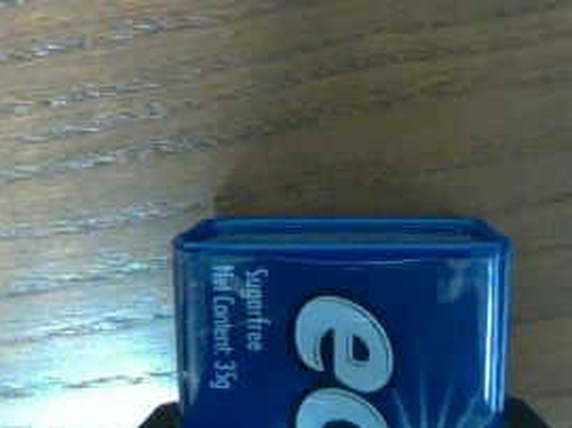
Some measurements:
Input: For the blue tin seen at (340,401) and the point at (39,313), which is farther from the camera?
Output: point at (39,313)
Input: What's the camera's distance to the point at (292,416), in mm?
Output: 77
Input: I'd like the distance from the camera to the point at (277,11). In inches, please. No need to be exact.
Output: 4
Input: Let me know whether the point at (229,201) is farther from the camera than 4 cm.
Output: Yes
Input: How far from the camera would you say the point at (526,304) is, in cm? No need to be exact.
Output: 10
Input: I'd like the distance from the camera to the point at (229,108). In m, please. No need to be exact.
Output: 0.10
